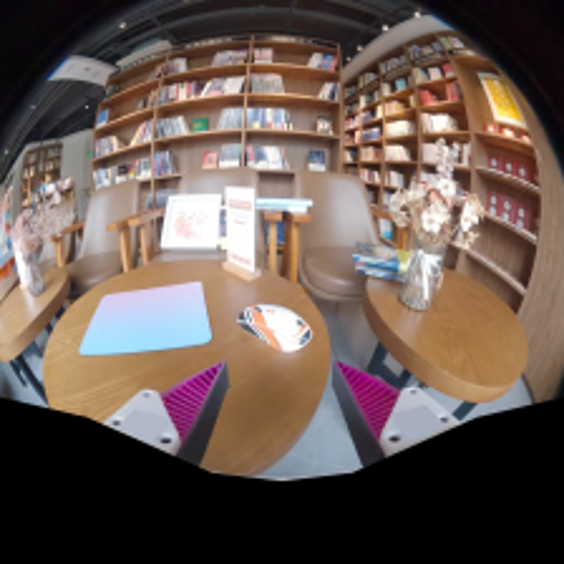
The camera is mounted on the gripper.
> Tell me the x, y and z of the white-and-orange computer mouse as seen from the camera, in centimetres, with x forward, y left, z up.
(32.5, 1.0, -7.1)
